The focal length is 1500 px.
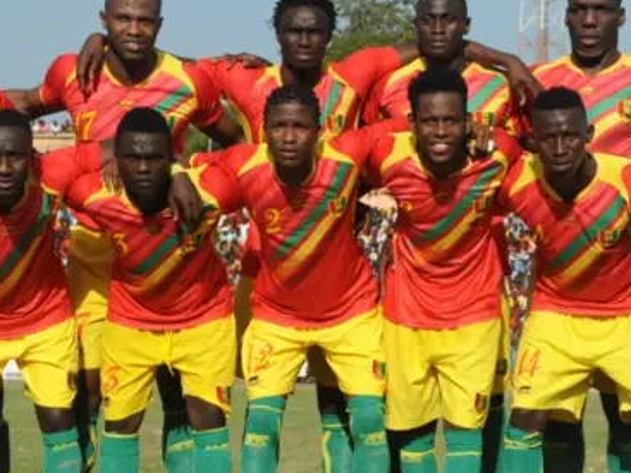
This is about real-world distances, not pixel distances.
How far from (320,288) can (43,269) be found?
154cm

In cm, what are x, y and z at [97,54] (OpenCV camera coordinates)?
(-126, -105, 866)

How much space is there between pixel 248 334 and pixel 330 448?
0.83 m

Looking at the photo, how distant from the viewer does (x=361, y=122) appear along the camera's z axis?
8.87 meters

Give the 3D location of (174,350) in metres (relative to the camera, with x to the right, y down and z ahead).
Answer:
(-0.77, 0.62, 8.22)

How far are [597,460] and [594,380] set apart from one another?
7563 mm

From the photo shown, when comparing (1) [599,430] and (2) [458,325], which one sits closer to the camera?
(2) [458,325]

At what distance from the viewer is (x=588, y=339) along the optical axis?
7856mm

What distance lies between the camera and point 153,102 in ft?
28.5

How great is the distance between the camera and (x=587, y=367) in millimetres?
7877

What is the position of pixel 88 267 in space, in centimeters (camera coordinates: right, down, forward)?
(-132, 18, 877)

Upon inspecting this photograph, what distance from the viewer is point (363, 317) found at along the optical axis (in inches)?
325

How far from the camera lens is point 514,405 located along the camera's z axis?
8.01 meters

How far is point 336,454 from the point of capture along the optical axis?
8490mm

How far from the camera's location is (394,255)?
8.32m

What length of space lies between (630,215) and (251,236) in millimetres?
2161

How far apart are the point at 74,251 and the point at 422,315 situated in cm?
212

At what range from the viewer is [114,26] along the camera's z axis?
8.55m

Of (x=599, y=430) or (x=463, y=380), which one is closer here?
(x=463, y=380)

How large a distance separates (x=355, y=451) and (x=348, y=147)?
1.67m

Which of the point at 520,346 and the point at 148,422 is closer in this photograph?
the point at 520,346
